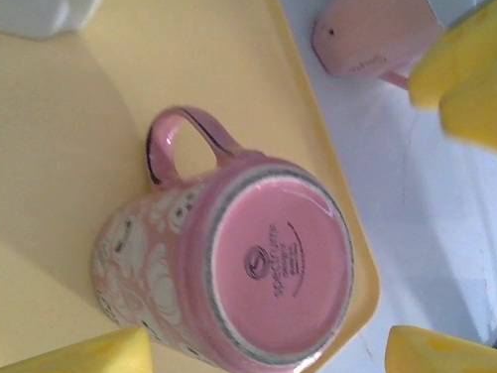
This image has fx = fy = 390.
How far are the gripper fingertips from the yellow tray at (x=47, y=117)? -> 183 mm
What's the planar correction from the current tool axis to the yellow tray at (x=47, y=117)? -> 119 mm left; 22 mm up
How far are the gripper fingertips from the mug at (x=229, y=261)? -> 43 mm
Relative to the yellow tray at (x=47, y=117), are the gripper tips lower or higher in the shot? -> lower
